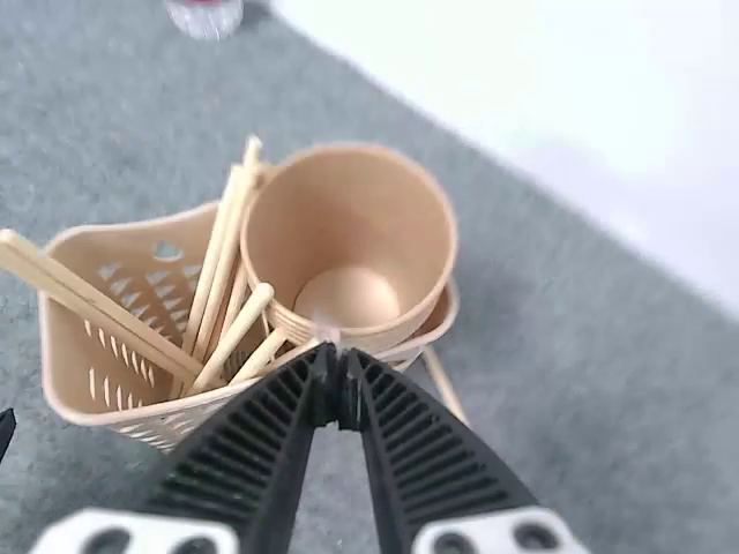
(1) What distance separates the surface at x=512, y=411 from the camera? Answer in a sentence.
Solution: The surface at x=512, y=411 sits about 35.4 cm away.
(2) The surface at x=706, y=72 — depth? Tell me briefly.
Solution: Approximately 32.0 cm.
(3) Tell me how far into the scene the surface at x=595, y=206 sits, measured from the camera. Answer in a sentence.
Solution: That's 42.4 cm.
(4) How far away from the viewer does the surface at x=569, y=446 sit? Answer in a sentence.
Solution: I'd estimate 34.8 cm.
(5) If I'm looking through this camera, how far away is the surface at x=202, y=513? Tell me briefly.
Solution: Roughly 8.0 cm.
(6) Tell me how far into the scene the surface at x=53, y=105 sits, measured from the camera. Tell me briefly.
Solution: Looks like 43.7 cm.
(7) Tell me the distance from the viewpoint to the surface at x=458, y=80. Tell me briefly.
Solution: 42.6 cm, roughly.
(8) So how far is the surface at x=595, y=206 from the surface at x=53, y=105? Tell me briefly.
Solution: Estimated: 45.2 cm.
